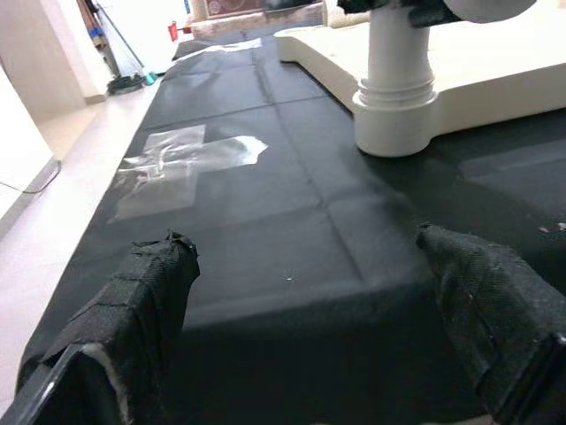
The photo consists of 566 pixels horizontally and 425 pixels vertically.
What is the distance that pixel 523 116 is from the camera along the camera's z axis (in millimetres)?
284

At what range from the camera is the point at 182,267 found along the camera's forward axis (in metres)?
0.092

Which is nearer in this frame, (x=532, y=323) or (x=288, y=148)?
(x=532, y=323)

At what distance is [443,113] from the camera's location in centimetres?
27.3

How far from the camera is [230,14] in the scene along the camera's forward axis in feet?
3.880

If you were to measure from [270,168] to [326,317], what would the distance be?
0.145 metres

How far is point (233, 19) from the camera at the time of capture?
1165 mm

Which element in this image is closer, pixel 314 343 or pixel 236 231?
pixel 314 343

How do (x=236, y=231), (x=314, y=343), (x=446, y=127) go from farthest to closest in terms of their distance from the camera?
(x=446, y=127) > (x=236, y=231) > (x=314, y=343)

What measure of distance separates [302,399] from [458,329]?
127 millimetres

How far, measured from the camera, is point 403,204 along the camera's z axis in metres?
0.216

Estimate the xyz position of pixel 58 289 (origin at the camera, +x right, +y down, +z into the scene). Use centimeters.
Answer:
(-12.4, 4.2, 19.8)

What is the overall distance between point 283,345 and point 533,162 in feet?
0.652

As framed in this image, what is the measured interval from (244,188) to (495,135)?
0.193m

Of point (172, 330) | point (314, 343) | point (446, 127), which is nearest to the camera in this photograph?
point (172, 330)

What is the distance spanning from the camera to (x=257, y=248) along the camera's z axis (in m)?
0.207

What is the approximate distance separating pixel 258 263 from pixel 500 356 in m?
0.140

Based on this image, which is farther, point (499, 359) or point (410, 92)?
point (410, 92)

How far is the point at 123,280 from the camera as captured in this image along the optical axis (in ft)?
0.247

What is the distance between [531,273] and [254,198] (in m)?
0.195

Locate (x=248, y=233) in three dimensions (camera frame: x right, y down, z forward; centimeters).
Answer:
(-2.2, 1.2, 21.9)

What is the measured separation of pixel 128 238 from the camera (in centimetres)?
22.9

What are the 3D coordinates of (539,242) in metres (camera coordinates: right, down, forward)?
(0.124, 0.013, 0.174)
